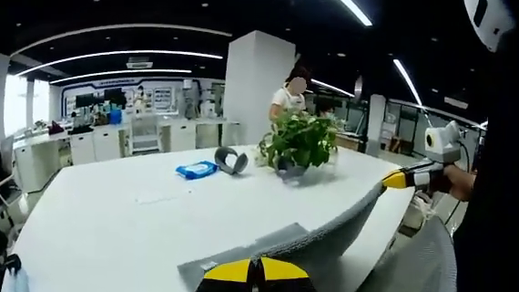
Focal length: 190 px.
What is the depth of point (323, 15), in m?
2.289
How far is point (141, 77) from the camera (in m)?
4.848
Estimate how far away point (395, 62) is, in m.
2.910
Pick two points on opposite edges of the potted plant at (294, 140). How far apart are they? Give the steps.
Actual span ≈ 36.8 cm
Edge pixels: (264, 139), (335, 142)
Span in pixels = √((335 - 264)² + (142 - 139)²) = 71 px
